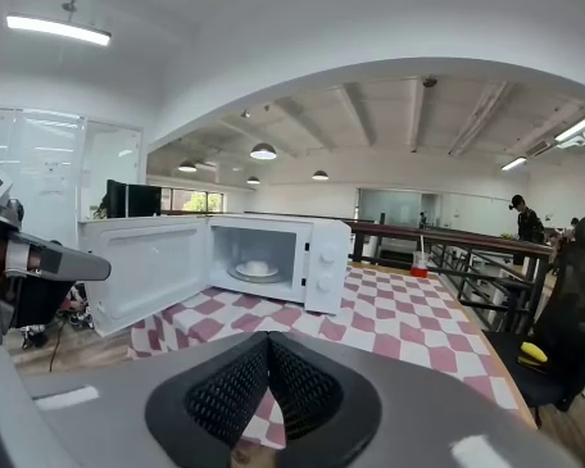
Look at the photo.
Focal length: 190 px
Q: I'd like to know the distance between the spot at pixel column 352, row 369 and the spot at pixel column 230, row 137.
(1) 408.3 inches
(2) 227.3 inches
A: 2
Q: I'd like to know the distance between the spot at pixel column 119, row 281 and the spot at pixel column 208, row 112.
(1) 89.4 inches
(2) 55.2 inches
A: 1
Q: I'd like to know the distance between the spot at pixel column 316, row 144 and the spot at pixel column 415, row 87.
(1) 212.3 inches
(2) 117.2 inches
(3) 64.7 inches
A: 2
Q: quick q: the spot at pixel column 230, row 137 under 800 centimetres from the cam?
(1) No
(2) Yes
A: 2
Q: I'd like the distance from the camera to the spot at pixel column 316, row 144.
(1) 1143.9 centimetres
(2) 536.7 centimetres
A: 2
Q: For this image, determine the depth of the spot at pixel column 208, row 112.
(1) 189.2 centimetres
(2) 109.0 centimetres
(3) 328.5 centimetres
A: 1
